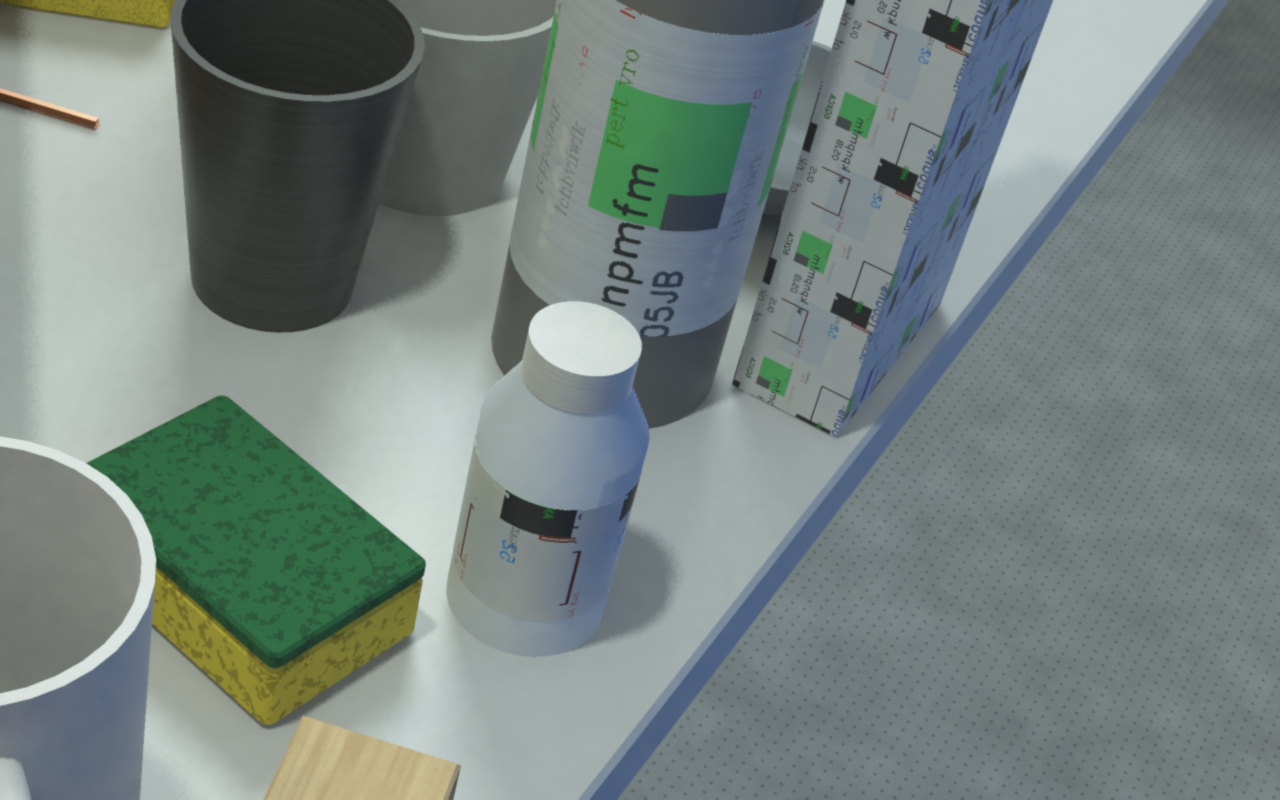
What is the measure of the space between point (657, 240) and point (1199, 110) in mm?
1955

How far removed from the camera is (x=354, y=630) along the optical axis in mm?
572

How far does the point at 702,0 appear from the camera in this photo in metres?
0.580

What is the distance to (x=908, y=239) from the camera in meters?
0.653

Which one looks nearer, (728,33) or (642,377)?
(728,33)

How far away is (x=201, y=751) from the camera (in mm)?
558

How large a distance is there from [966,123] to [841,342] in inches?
3.18

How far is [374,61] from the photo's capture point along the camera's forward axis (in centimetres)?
67.7

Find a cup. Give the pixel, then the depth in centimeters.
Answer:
(287, 152), 63.0 centimeters

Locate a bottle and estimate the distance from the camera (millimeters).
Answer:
(550, 485), 561 millimeters

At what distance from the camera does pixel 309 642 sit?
1.826 feet

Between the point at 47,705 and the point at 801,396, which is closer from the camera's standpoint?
the point at 47,705

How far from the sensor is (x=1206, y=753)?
1.697 m

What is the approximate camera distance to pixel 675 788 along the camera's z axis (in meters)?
1.565

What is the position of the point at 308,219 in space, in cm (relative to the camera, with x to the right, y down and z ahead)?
(-10.2, -5.5, 65.2)

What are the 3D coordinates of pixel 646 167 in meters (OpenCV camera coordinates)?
(0.002, -0.067, 0.617)

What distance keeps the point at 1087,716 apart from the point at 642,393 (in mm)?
1116

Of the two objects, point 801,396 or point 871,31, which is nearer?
point 871,31

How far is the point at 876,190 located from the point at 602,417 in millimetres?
136
